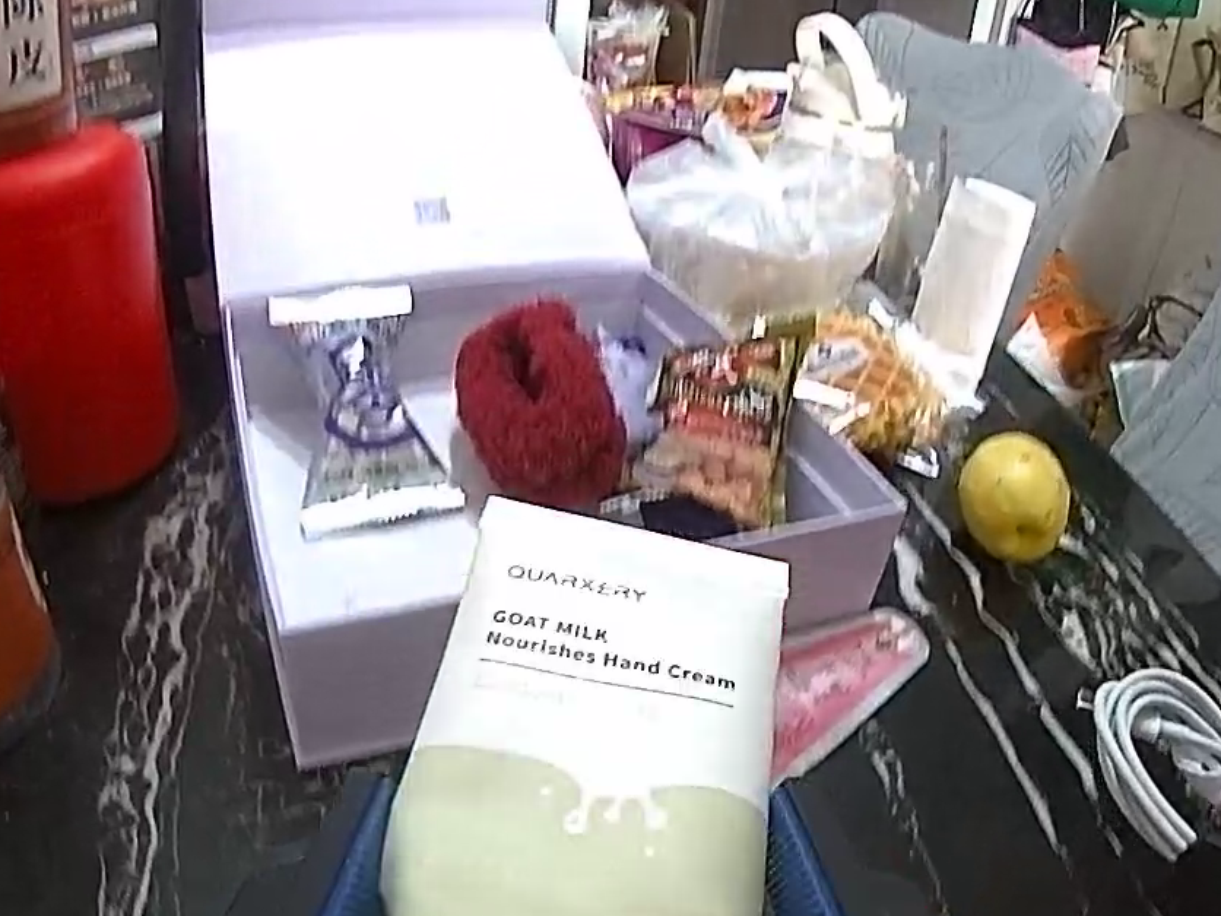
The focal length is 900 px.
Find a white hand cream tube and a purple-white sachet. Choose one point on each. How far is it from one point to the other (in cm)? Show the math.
White hand cream tube: at (593, 785), depth ≈ 11.4 cm
Purple-white sachet: at (360, 434), depth ≈ 35.7 cm
Difference in the image plane ≈ 12.0 cm
Depth difference = 35.7 − 11.4 = 24.3 cm
Total distance = √(difference in the image plane² + depth difference²) = √(12.0² + 24.3²) = 27.1 cm
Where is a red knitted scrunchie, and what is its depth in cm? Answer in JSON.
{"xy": [542, 398], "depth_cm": 34.9}
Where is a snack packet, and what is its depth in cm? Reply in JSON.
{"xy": [725, 434], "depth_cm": 34.5}
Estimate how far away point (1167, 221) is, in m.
1.830
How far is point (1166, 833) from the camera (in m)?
0.154
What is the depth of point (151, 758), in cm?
26.6
